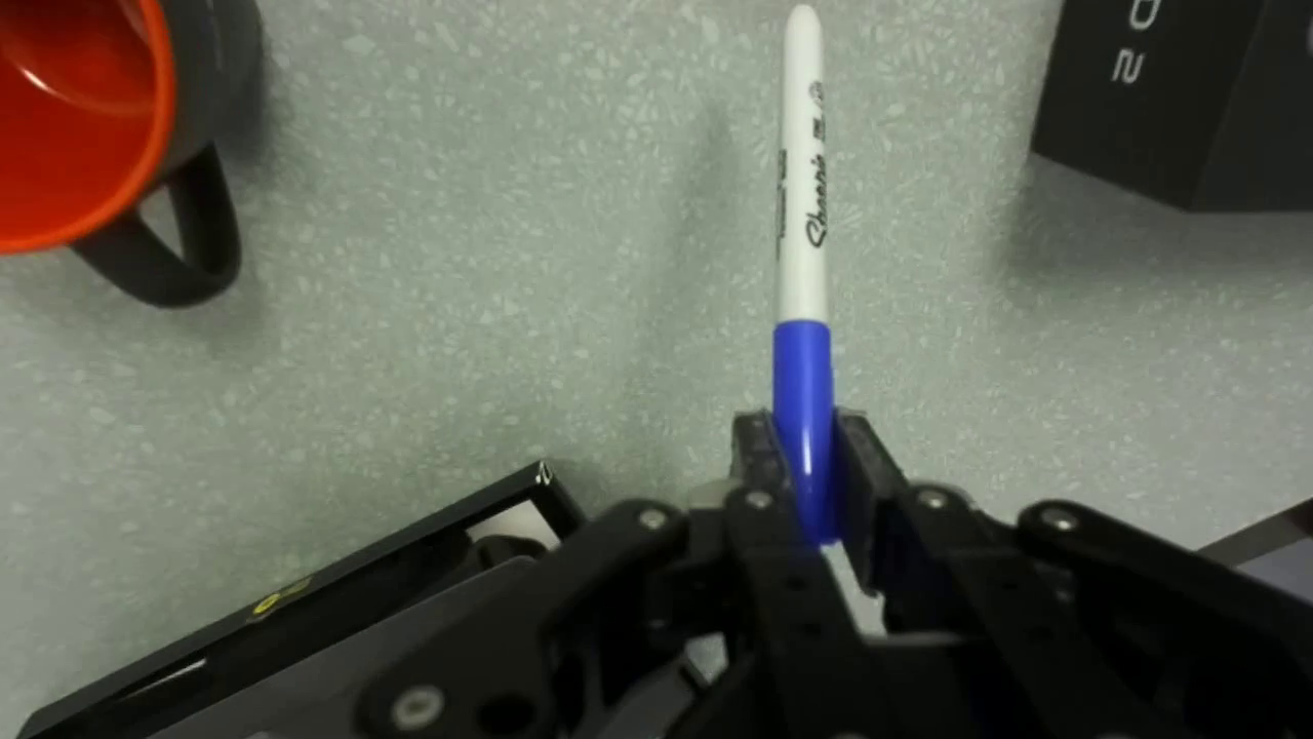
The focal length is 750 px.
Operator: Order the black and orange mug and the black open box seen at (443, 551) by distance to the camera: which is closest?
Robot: the black and orange mug
